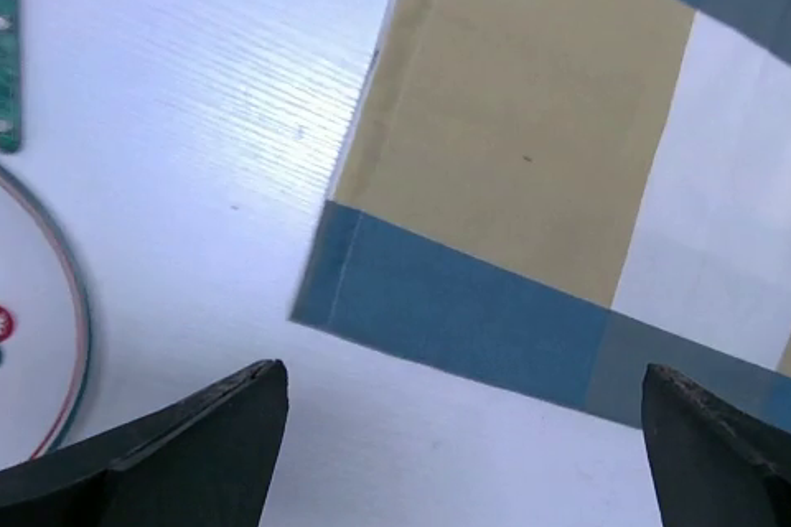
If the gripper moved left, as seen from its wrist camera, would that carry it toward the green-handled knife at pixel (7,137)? yes
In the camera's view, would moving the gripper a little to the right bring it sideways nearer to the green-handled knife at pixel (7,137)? no
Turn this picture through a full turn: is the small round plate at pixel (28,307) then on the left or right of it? left
